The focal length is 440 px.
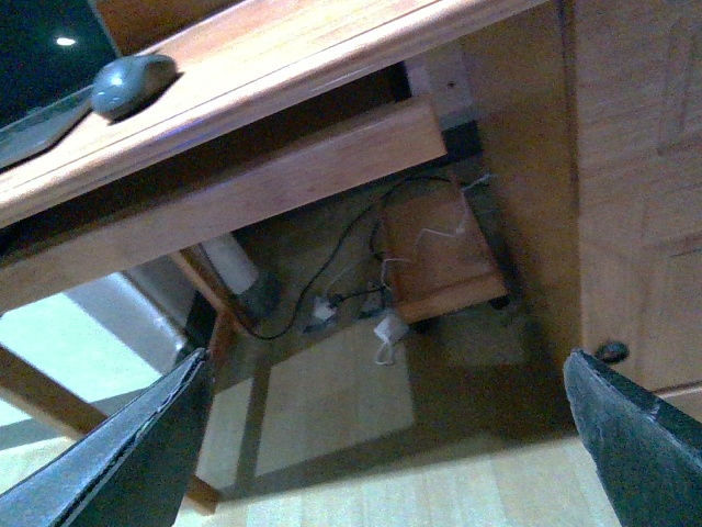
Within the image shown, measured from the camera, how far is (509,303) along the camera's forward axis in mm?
1026

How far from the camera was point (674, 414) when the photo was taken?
0.251 feet

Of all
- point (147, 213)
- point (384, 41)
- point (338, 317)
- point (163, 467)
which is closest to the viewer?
point (163, 467)

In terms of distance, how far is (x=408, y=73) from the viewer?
30.4cm

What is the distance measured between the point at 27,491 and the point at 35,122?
55.5 centimetres

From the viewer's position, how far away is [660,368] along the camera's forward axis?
1.899ft

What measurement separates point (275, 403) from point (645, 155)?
97.6 centimetres

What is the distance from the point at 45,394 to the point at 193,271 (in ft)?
2.058

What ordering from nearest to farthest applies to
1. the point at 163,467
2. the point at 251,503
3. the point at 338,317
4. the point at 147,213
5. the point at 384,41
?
the point at 163,467 → the point at 384,41 → the point at 147,213 → the point at 251,503 → the point at 338,317

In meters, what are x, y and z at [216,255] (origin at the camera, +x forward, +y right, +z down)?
(1.323, -0.408, -0.041)

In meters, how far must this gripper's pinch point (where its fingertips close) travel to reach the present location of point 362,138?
0.246

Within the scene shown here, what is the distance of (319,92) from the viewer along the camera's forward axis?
0.304 metres

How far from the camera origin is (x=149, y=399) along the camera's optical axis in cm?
8.0

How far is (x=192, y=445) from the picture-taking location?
0.090m

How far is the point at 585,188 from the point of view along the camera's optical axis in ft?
1.260

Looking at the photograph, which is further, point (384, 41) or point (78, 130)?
point (78, 130)

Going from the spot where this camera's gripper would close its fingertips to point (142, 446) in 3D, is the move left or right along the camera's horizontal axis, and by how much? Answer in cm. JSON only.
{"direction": "left", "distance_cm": 4.3}

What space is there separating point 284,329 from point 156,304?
0.364 metres

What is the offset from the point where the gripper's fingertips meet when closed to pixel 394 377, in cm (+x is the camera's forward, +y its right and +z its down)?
(92.5, 9.3, 23.2)

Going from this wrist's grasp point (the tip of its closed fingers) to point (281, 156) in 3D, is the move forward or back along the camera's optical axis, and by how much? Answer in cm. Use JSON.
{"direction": "forward", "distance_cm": 22.8}

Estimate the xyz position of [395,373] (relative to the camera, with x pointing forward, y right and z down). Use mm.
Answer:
(1031, 104, 248)

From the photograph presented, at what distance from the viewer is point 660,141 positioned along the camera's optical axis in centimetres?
35.2

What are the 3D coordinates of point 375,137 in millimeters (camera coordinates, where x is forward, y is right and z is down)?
(317, 18, -95)

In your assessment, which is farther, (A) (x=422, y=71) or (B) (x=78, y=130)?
(B) (x=78, y=130)

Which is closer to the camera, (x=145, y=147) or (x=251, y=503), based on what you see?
(x=145, y=147)

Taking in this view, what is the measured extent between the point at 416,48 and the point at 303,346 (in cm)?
102.1

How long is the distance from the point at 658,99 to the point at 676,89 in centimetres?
1.2
